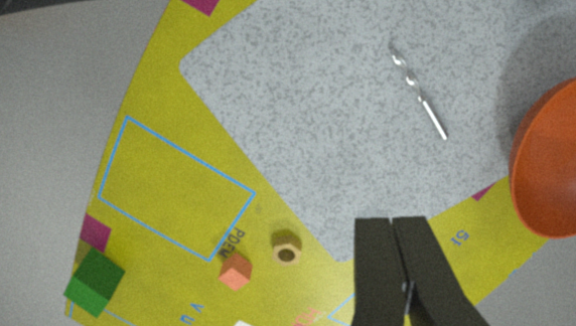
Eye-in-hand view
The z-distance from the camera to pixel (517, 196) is 13.0 inches.
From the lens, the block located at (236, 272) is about 16.3 inches away.
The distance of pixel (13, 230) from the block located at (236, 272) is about 69.5 inches.
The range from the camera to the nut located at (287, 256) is 16.7 inches.
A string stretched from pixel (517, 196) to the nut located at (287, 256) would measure 10.8 inches.
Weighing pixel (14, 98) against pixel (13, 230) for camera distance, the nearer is pixel (14, 98).
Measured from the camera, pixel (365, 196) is 15.2 inches away.
